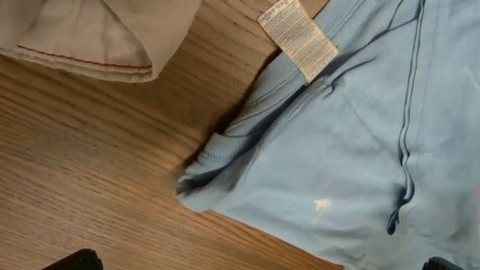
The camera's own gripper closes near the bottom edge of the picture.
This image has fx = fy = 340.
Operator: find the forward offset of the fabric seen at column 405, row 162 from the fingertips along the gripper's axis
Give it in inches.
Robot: 5.9
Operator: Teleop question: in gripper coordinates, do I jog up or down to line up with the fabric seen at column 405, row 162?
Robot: down
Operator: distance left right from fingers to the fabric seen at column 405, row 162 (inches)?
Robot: right 4.2
